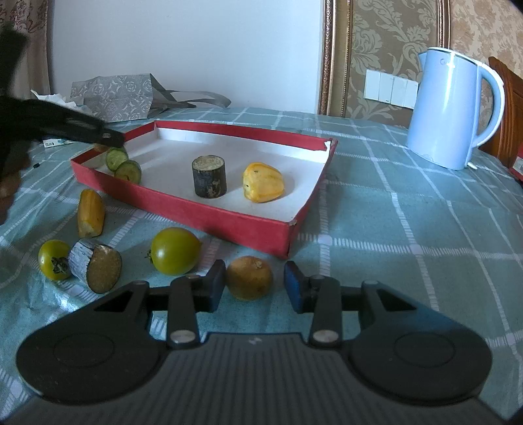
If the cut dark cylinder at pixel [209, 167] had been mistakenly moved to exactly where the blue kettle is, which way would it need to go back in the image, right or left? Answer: left
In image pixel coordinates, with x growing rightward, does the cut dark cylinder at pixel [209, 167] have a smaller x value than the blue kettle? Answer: yes
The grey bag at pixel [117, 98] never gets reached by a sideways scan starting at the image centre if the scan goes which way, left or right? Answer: right
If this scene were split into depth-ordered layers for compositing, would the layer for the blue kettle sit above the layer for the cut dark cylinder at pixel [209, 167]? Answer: no
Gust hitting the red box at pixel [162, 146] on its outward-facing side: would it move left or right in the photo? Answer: right
